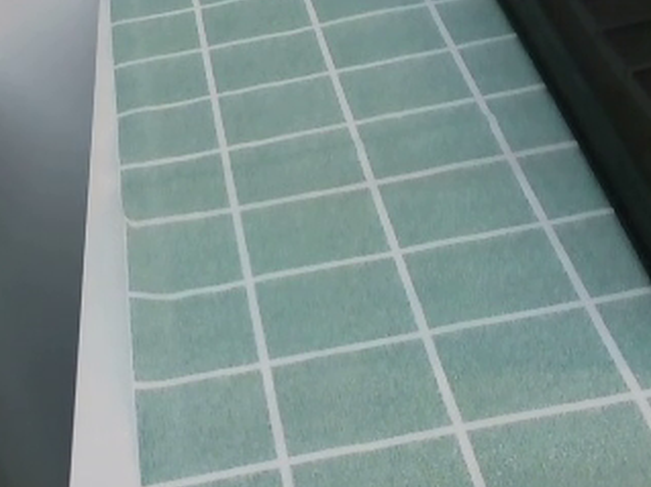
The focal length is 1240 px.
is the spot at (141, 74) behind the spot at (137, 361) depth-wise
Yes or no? yes
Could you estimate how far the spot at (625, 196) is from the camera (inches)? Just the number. 15.8
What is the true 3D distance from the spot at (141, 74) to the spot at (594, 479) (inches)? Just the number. 11.2
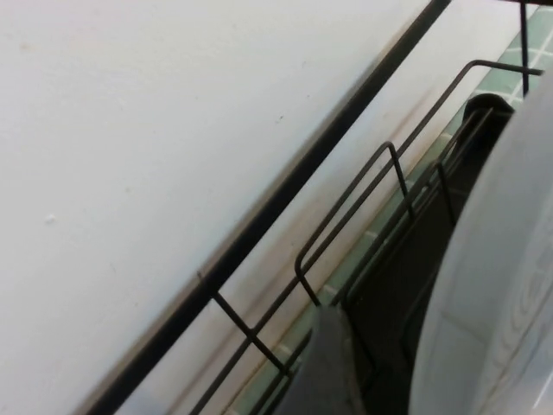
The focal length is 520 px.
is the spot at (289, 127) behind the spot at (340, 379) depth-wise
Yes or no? yes
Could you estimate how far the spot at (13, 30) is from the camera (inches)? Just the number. 6.0
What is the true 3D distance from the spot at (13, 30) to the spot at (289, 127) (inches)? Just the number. 5.2
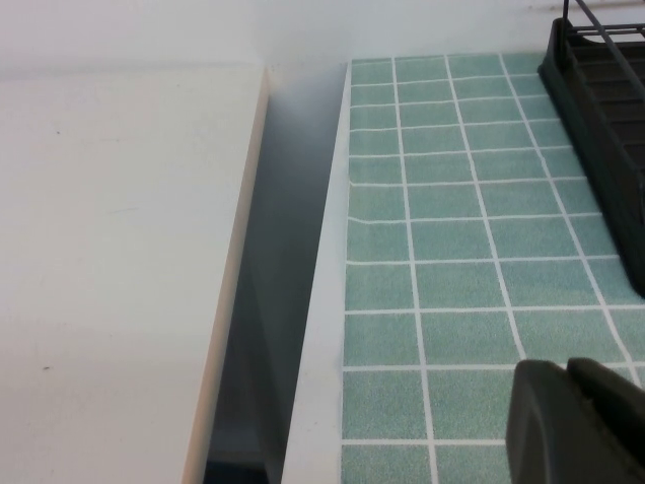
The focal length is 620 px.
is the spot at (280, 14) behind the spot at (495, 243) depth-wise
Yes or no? yes
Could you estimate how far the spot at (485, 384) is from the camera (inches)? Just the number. 11.9
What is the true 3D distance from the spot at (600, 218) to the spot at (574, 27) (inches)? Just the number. 8.9
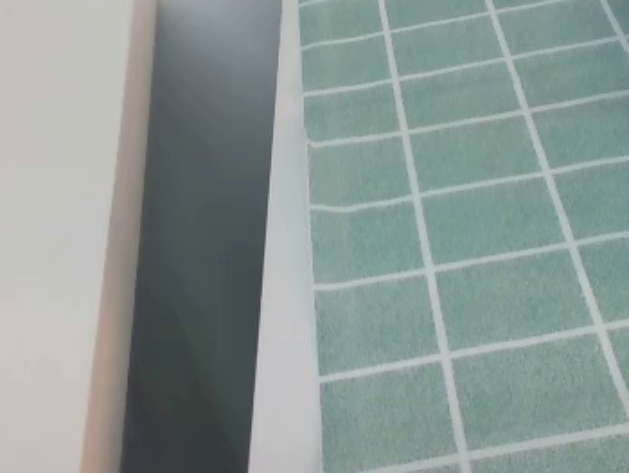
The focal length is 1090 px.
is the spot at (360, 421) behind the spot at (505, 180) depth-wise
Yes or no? no
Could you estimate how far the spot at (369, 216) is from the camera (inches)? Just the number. 15.9
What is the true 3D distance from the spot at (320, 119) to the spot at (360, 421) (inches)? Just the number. 6.5
